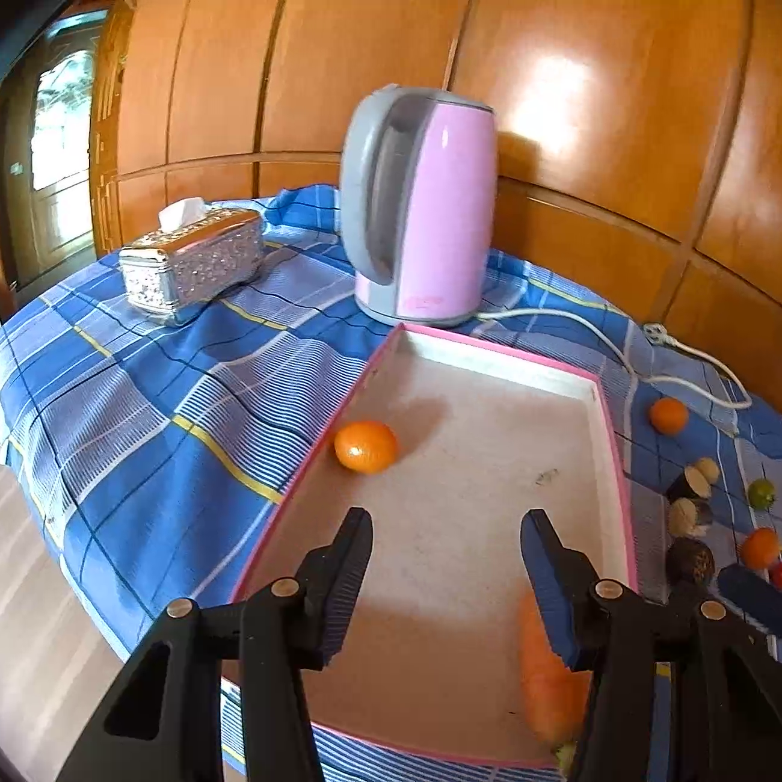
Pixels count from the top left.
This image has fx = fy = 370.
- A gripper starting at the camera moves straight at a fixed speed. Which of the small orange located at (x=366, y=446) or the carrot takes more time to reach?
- the small orange
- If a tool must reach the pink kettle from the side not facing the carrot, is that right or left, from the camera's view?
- left
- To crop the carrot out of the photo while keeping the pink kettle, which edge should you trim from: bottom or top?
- bottom
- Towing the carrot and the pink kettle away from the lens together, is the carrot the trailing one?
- yes
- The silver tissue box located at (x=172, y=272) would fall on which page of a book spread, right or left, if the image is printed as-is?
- left
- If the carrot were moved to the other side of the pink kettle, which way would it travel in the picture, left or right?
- left
